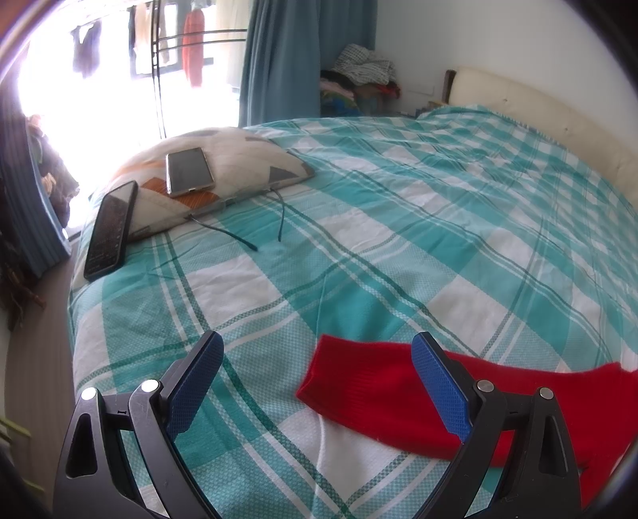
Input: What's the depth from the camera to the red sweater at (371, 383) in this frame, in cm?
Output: 16.7 cm
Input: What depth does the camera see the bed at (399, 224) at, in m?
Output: 0.320 m
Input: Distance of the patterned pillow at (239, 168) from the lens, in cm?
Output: 37.3 cm
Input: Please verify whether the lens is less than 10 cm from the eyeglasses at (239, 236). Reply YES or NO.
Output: NO
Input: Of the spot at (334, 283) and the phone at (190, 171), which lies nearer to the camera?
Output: the spot at (334, 283)
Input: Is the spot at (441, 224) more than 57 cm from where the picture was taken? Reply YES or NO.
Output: NO
